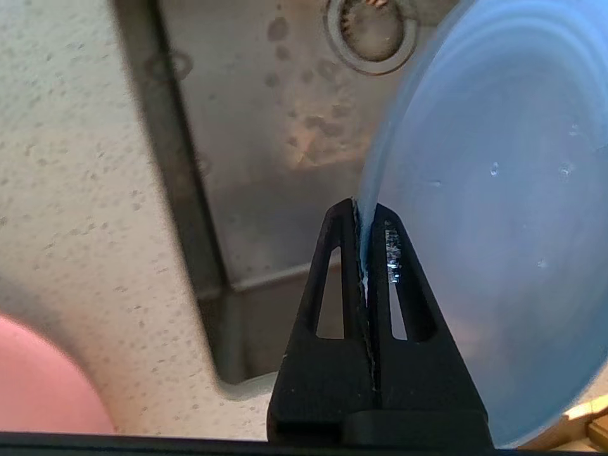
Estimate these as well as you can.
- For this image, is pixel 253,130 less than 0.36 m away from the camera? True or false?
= false
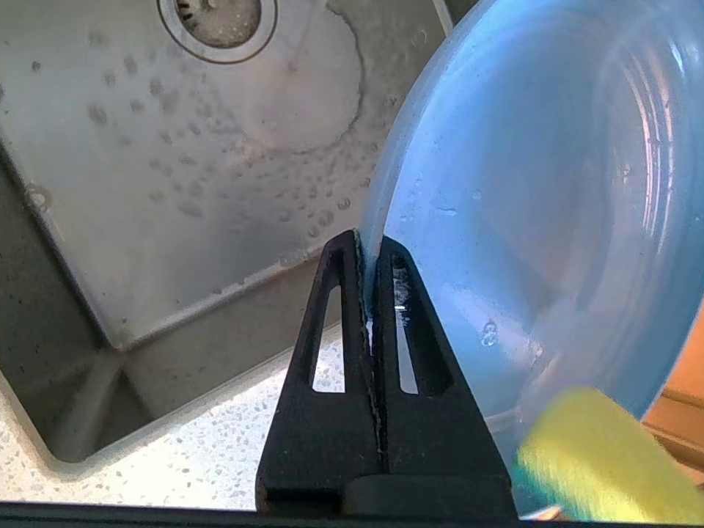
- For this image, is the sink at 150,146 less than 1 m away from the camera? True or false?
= true
